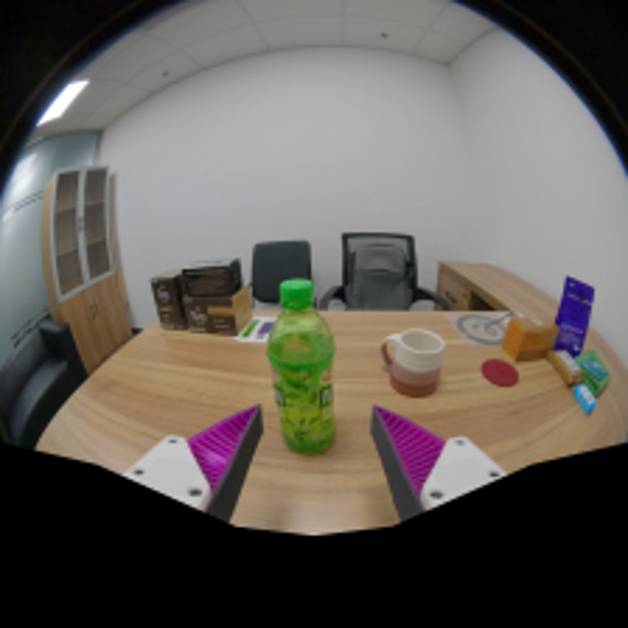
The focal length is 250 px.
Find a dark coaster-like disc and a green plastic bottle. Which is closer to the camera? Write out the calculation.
Dark coaster-like disc: pixel (500, 374), depth ≈ 34.5 cm
Green plastic bottle: pixel (301, 371), depth ≈ 21.1 cm
Depths: 21.1 < 34.5
Closer: green plastic bottle
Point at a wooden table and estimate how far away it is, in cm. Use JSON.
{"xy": [169, 393], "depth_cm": 35.5}
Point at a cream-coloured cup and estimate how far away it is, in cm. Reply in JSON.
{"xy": [416, 357], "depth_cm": 31.5}
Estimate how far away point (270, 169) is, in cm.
144.9
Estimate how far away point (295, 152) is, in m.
1.391
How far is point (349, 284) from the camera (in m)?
1.228
